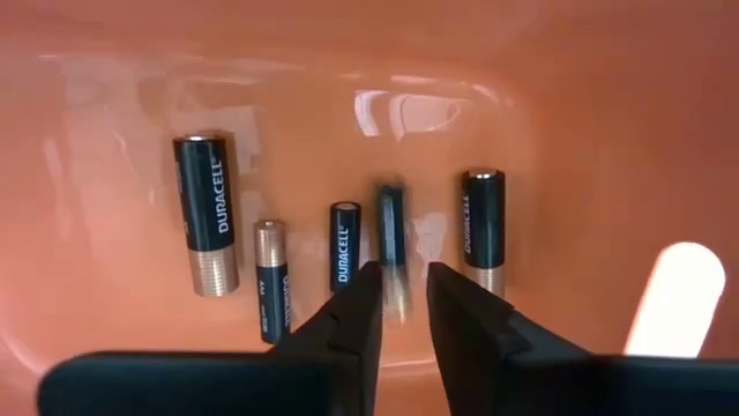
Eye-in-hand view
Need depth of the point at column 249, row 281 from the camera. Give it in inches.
Approx. 5.1 inches
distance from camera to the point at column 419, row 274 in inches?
Approx. 5.5 inches
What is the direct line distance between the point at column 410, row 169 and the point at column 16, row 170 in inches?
Approx. 4.7 inches
